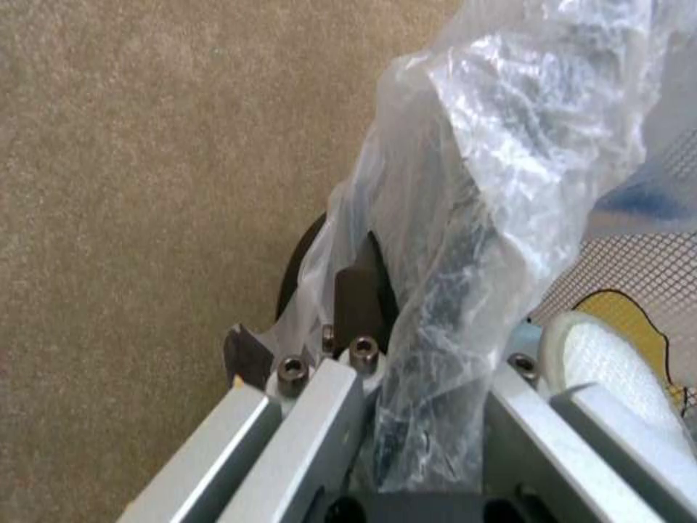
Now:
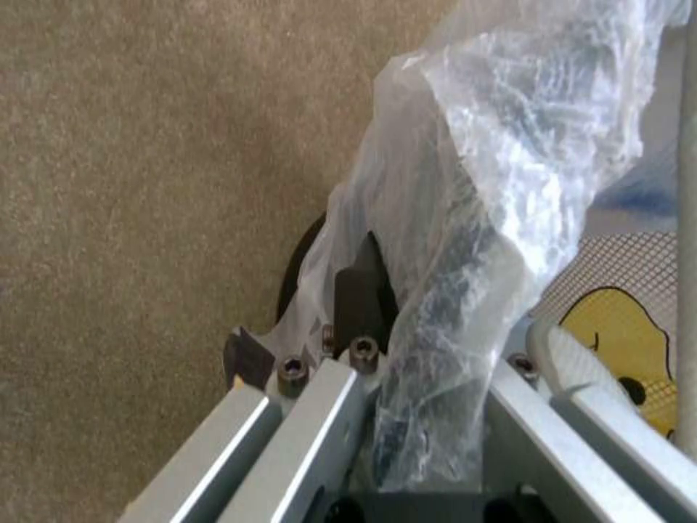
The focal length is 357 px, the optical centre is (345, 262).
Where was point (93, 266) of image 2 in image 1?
[68, 274]
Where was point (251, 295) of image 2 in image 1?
[215, 272]
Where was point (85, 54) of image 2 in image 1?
[41, 103]
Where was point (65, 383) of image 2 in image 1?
[54, 380]
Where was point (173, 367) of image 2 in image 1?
[152, 349]
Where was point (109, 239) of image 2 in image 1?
[79, 249]
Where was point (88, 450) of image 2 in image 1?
[81, 437]
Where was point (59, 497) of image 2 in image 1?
[59, 484]
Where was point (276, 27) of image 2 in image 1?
[205, 48]
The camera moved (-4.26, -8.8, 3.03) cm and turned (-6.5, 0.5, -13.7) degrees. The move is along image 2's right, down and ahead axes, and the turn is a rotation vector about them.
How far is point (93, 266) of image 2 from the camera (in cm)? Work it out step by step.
In image 1: (68, 274)
Lens distortion: small
With the camera's turn undone = (68, 274) rotated by (6.5, -0.5, 13.7) degrees = (69, 166)
Parallax in y = 166 − 266 = -100 px
Pixels from centre = 166 − 262 = -96 px
Depth = (focal length × move down − pixels from centre × move ahead) ÷ parallax = (357 × (-8.8) − (-96) × 3.03) ÷ (-100) = (-3141.6 − (-290.88)) ÷ (-100) = -2850.72 ÷ (-100) = 28.5 cm
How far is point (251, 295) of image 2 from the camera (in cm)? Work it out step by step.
In image 1: (215, 272)
Lens distortion: small, but non-square pixels can throw off triangulation
Depth ≈ 33.1 cm
